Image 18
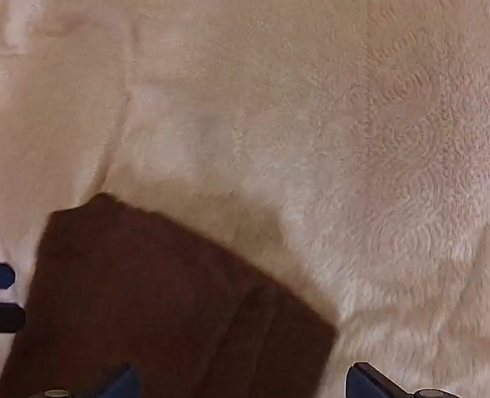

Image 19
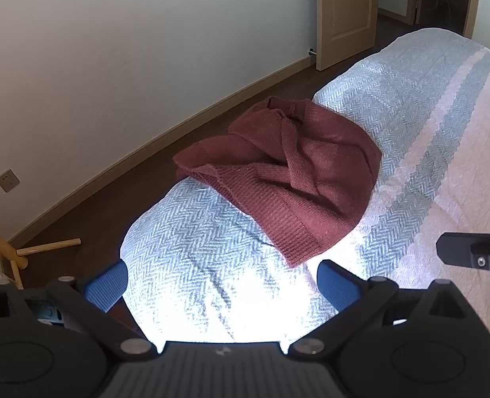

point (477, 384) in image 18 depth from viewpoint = 165 mm
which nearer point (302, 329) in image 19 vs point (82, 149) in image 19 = point (302, 329) in image 19
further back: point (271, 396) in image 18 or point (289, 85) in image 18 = point (289, 85) in image 18
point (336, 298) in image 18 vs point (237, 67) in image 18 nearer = point (336, 298) in image 18
